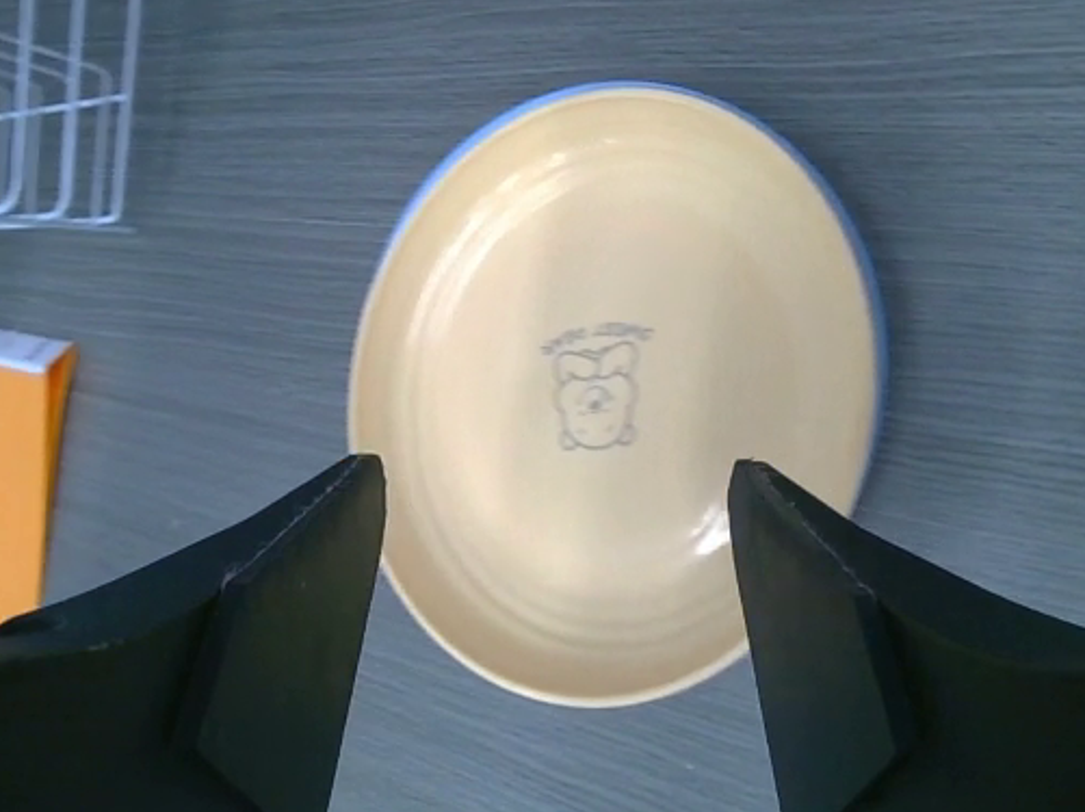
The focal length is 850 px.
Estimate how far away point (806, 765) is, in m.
0.103
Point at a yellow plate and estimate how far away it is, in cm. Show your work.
Location: (620, 306)
Edge pixels: (427, 630), (787, 145)
Span in pixels = sqrt((787 - 427)^2 + (630 - 145)^2) = 604 px
Real span ≈ 19.8 cm
Distance = focal length * real span / span in pixels = 850 * 19.8 / 604 = 27.9 cm
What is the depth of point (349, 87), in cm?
38.5
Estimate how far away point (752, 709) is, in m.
0.288
